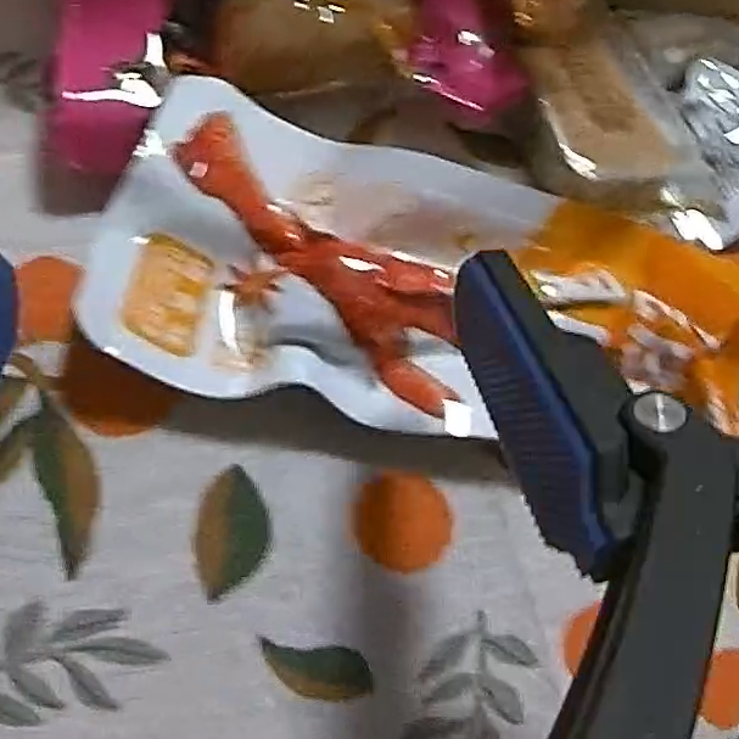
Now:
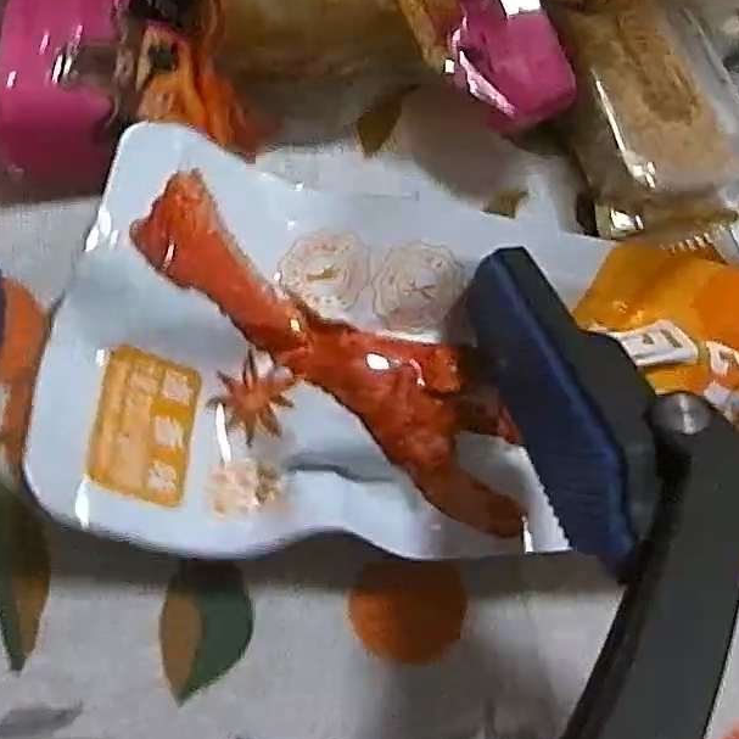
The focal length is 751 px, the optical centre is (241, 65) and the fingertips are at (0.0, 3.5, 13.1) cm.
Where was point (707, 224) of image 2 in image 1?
[648, 212]
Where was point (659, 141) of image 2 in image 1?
[600, 147]
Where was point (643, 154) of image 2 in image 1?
[585, 156]
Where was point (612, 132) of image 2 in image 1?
[557, 138]
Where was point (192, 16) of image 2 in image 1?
[211, 47]
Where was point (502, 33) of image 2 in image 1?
[460, 57]
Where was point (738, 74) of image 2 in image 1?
[677, 94]
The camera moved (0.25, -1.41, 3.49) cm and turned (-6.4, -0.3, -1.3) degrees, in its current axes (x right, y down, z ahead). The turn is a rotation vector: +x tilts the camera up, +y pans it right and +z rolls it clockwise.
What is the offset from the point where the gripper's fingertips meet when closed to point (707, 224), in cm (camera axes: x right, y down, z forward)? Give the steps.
Match in image 1: (648, 212)
Lens distortion: noticeable, but triangulation still works here
With the camera's turn undone = (648, 212) rotated by (6.4, 0.3, 1.3) degrees = (644, 136)
Shift in y = 136 - 224 = -88 px
Pixels from centre = 136 - 65 = 71 px
Depth = (focal length × move down - pixels from centre × move ahead) / shift = (751 × (-1.41) - 71 × 3.49) / (-88) = (-1058.91 - 247.79) / (-88) = -1306.7 / (-88) = 14.8 cm
Right of the camera ≈ 10.9 cm
Down from the camera ≈ 3.7 cm
Offset = (right, down, depth) - fingertips = (10.9, 3.7, 14.8) - (0.0, 3.5, 13.1) = (10.9, 0.2, 1.7) cm
Between the fingers? no
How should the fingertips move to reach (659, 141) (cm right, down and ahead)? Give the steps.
Match in image 1: (600, 147)
Lens distortion: noticeable, but triangulation still works here
With the camera's turn undone = (600, 147) rotated by (6.4, 0.3, 1.3) degrees = (601, 71)
Shift in y = 71 - 141 = -70 px
Pixels from centre = 71 - 65 = 6 px
Depth = (focal length × move down - pixels from centre × move ahead) / shift = (751 × (-1.41) - 6 × 3.49) / (-70) = (-1058.91 - 20.94) / (-70) = -1079.85 / (-70) = 15.4 cm
Right of the camera ≈ 9.7 cm
Down from the camera ≈ 1.8 cm
Offset = (right, down, depth) - fingertips = (9.7, 1.8, 15.4) - (0.0, 3.5, 13.1) = (9.7, -1.7, 2.3) cm
Between the fingers? no
